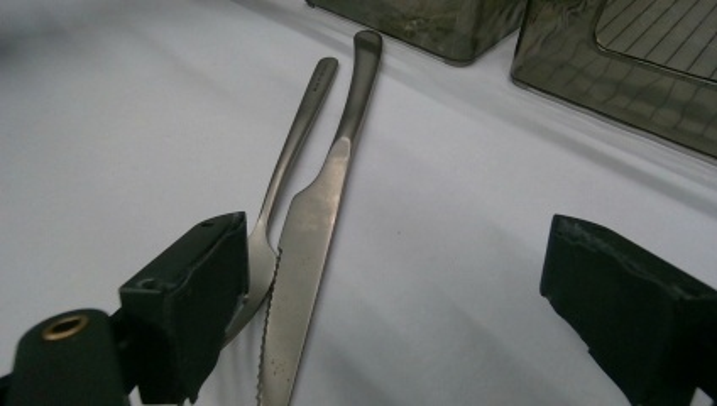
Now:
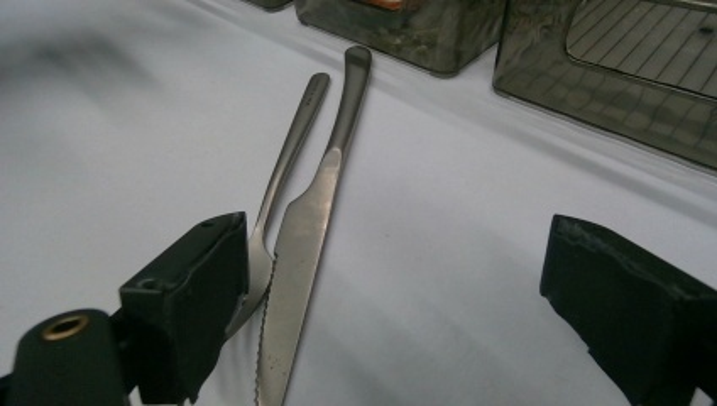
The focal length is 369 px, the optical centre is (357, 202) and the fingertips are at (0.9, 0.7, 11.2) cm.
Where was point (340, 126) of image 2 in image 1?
[349, 114]
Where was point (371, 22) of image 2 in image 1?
[383, 5]
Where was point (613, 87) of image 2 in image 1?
[640, 79]
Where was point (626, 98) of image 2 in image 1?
[654, 92]
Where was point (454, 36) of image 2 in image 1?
[472, 22]
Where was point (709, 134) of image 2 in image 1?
out of view
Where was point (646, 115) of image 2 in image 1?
[676, 111]
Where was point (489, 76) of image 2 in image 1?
[507, 66]
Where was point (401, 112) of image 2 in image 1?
[414, 101]
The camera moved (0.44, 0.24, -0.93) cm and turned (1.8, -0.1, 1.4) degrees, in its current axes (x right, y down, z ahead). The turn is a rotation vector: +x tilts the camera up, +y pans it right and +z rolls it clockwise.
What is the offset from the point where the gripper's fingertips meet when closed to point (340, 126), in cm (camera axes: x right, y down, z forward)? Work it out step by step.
In image 1: (349, 114)
Lens distortion: small
With the camera's turn undone = (349, 114) rotated by (-1.8, 0.1, -1.4) degrees = (348, 126)
Disparity in x = 348 - 340 = 8 px, too small to triangulate
Estimated depth: about 19.9 cm
Right of the camera = (x - centre x) * depth / focal length = (340 - 357) * 19.9 / 369 = -0.9 cm
Down from the camera = (y - centre y) * depth / focal length = (126 - 202) * 19.9 / 369 = -4.1 cm
From the fingertips = (right, down, depth) - fingertips = (-0.9, -4.1, 19.9) - (0.9, 0.7, 11.2) = (-1.8, -4.8, 8.7) cm
Between the fingers? no
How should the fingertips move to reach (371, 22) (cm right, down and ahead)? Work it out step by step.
In image 1: (383, 5)
Lens distortion: small
With the camera's turn undone = (383, 5) rotated by (-1.8, 0.1, -1.4) degrees = (379, 19)
Disparity in x = 379 - 371 = 8 px, too small to triangulate
Estimated depth: about 23.7 cm
Right of the camera = (x - centre x) * depth / focal length = (371 - 357) * 23.7 / 369 = 0.9 cm
Down from the camera = (y - centre y) * depth / focal length = (22 - 202) * 23.7 / 369 = -11.6 cm
From the fingertips = (right, down, depth) - fingertips = (0.9, -11.6, 23.7) - (0.9, 0.7, 11.2) = (0.0, -12.3, 12.5) cm
Between the fingers? no
